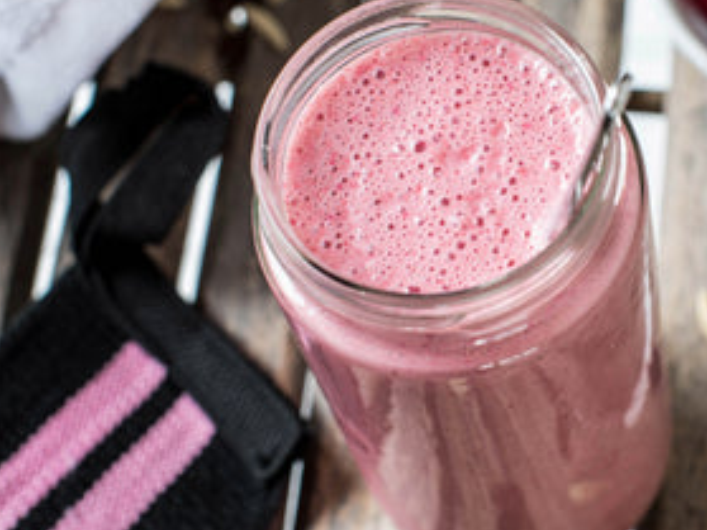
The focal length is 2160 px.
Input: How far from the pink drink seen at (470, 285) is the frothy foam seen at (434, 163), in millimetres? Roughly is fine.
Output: 31 millimeters
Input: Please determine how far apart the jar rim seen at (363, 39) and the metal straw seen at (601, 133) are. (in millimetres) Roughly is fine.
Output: 67 millimeters
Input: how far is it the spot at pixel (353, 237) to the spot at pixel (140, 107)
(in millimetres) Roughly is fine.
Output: 185 millimeters
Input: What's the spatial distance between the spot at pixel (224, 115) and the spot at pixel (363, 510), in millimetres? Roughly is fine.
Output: 124 millimeters
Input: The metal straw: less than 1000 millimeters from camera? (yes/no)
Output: Yes
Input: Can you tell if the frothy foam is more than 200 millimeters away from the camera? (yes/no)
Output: Yes
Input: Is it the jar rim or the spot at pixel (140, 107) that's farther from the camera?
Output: The spot at pixel (140, 107)
